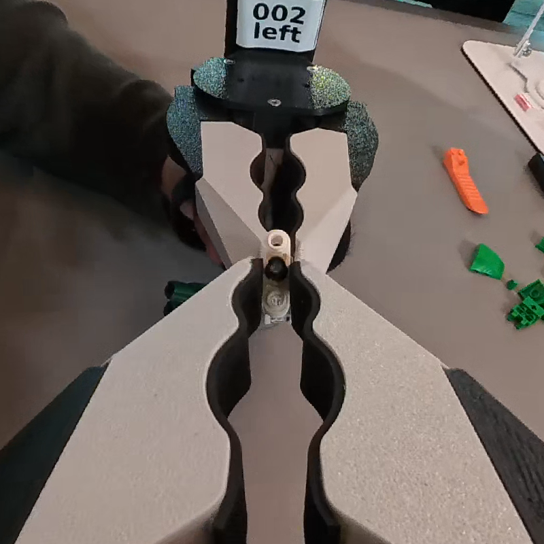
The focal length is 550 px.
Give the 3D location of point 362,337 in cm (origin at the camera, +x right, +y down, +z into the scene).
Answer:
(1.7, 1.3, 10.2)

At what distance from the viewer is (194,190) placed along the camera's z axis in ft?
0.76

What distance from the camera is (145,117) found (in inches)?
13.02

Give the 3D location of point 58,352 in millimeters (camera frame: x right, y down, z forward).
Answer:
(-108, 42, 275)

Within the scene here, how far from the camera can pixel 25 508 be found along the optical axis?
70mm

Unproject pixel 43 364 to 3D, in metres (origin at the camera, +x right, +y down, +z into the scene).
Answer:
(-0.113, 0.046, 0.269)

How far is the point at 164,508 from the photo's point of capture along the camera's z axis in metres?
0.07

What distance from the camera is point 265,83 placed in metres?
0.26

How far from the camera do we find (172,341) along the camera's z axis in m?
0.10

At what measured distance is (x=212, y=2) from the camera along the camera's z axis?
1.859 feet

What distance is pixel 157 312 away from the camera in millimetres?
307

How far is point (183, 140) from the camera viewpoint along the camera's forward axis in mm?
224
